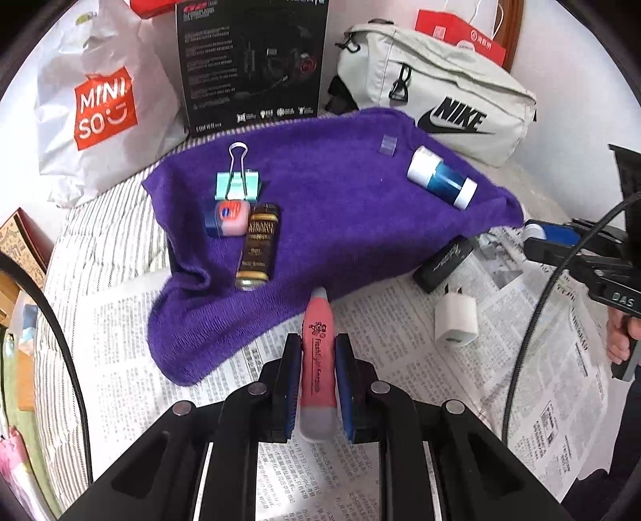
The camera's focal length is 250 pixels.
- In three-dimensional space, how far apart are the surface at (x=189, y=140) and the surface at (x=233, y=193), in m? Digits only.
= 0.203
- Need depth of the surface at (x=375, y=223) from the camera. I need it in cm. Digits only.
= 20.8
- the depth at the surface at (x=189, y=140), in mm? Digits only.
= 301
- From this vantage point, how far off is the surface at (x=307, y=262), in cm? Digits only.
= 18.0
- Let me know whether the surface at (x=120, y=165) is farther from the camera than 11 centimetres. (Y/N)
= Y
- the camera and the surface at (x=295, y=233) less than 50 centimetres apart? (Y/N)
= Y
